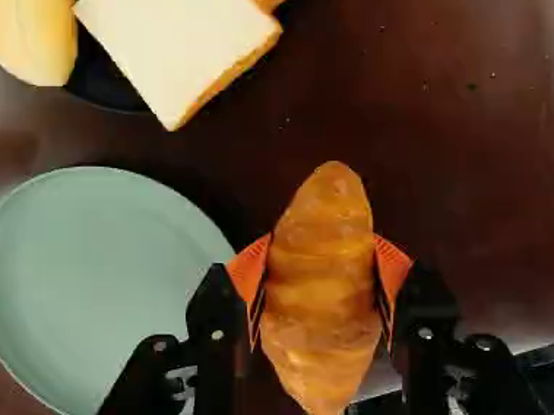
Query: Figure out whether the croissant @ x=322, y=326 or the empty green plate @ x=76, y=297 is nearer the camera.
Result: Looks like the croissant.
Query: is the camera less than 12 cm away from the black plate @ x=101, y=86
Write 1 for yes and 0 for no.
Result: 0
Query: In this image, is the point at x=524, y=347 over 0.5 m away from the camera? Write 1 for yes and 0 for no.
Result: 0
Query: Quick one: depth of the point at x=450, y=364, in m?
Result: Roughly 0.112 m.
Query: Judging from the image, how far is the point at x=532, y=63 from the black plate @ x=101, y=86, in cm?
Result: Somewhere around 33.7 cm.
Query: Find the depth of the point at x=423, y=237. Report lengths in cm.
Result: Close to 28.5 cm.
